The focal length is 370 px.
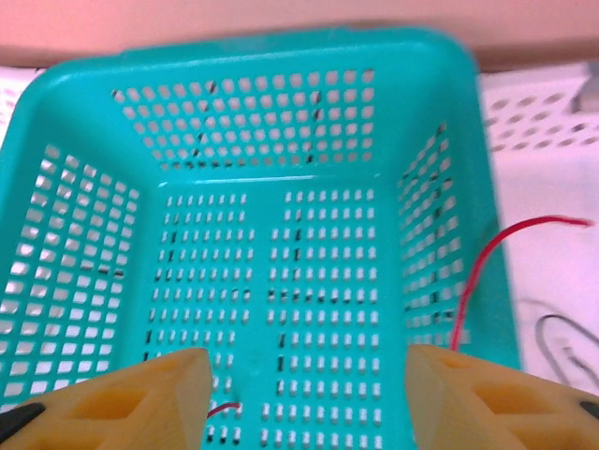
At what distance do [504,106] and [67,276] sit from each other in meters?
0.28

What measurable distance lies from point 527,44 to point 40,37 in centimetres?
42.1

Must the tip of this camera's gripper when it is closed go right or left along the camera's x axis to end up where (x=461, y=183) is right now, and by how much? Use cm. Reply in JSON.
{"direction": "right", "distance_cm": 7.7}

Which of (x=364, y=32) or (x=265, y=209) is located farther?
(x=265, y=209)

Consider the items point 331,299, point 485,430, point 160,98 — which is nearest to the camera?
point 485,430

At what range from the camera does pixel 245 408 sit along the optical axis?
0.24 m

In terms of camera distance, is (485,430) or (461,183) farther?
(461,183)

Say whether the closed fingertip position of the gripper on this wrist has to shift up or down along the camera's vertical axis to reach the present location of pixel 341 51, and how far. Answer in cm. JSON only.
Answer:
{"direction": "up", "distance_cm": 13.2}

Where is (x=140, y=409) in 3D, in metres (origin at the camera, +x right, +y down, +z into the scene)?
(-0.027, 0.031, 0.063)

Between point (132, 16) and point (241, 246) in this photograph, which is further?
point (132, 16)

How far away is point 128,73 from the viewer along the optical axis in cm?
22.1

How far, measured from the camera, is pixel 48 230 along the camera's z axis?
21.8 centimetres

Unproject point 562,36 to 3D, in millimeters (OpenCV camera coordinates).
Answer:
(195, -143, 272)

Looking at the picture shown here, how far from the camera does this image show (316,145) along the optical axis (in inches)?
10.44

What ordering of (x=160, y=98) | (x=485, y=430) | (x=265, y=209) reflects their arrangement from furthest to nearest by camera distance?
(x=265, y=209) → (x=160, y=98) → (x=485, y=430)

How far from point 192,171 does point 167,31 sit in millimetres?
129

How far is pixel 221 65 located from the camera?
212mm

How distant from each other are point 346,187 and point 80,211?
186 millimetres

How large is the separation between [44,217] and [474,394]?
0.24 metres

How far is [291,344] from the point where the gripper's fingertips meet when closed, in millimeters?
165

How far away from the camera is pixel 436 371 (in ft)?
0.24

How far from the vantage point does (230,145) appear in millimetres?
269

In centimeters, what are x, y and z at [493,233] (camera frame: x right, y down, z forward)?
(8.3, 0.2, 15.7)

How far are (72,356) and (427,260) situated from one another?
0.22 meters

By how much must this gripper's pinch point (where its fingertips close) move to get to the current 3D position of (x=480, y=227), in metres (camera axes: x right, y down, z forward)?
(0.078, -0.035, 0.069)

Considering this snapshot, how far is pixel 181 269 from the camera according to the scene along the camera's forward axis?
280mm

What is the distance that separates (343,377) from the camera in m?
0.24
